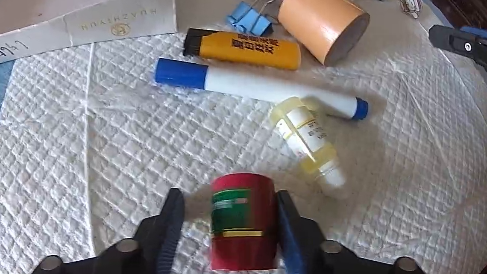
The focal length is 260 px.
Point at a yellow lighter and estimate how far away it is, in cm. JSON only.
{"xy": [243, 50], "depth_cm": 14.7}
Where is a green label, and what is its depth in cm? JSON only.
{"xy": [242, 226], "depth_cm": 9.6}
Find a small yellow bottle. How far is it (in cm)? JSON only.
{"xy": [305, 139], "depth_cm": 12.6}
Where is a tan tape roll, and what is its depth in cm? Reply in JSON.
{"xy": [322, 19], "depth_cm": 13.6}
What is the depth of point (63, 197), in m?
0.103
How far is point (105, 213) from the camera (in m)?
0.103
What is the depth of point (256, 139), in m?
0.130
